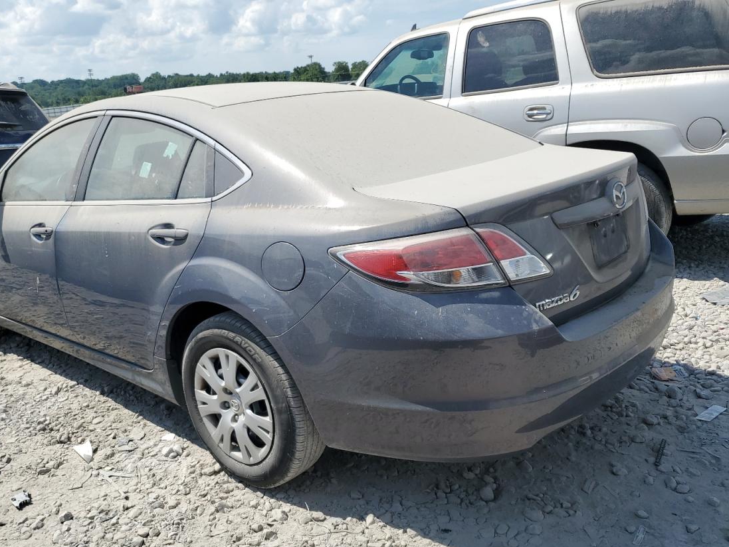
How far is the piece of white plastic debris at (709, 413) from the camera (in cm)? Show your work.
Edges: (695, 418), (726, 407)
True size ≈ 15.5 cm
Apparent size = sqrt((726 - 695)^2 + (418 - 407)^2) = 33 px
Focal length ≈ 730 px
Distance = focal length * true size / apparent size = 730 * 15.5 / 33 = 342.9 cm
